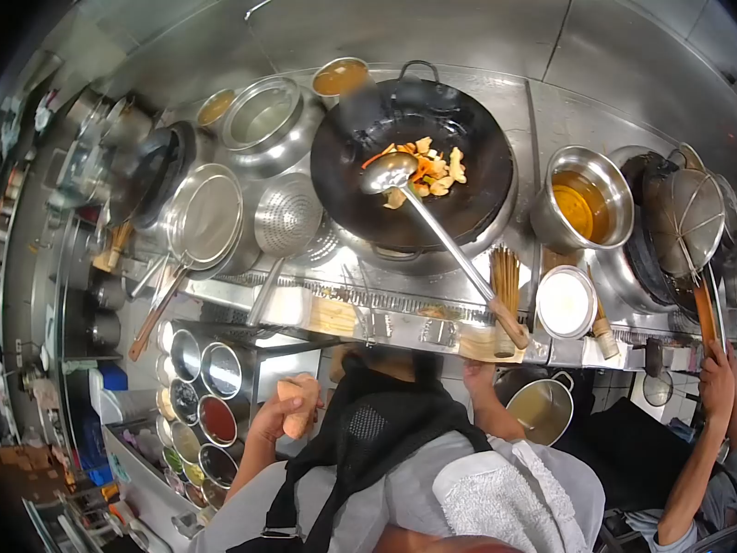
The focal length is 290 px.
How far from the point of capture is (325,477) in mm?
227

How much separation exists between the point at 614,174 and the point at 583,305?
1.082 feet

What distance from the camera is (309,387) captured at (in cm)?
47.4

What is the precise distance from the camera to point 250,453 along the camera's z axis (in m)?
0.411

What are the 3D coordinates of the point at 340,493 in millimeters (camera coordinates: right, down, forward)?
(-27, 182, 187)

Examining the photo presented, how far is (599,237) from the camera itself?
51.4 centimetres

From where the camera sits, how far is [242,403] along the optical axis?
749mm

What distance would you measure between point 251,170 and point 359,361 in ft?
3.509

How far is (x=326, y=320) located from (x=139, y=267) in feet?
3.068

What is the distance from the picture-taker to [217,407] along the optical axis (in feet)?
2.221

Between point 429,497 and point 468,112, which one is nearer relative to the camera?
point 429,497

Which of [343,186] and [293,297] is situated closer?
[343,186]

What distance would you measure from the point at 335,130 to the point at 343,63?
1.402ft

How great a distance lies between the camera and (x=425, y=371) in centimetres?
135.3

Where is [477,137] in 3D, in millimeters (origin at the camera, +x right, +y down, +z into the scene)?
(254, -333, 581)

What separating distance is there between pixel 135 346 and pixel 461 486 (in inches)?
34.78

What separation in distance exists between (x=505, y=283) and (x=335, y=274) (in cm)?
45.4

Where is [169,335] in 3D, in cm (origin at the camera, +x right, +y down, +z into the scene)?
(-67.2, 19.2, 76.7)

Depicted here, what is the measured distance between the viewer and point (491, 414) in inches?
19.73

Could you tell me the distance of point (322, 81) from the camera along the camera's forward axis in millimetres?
792
